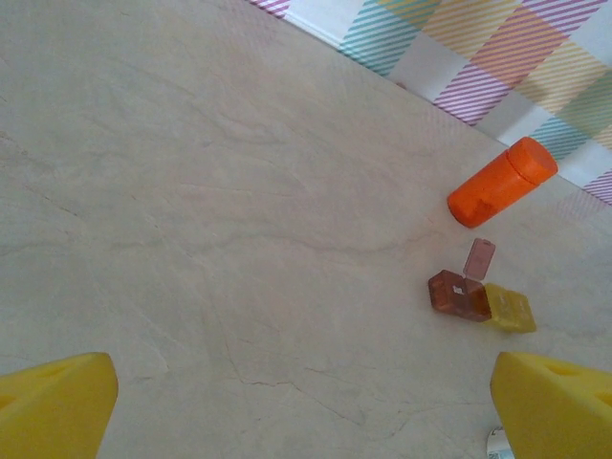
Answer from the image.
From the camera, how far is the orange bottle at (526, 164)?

approximately 15.0 in

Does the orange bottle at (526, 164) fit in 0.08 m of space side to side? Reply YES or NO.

YES

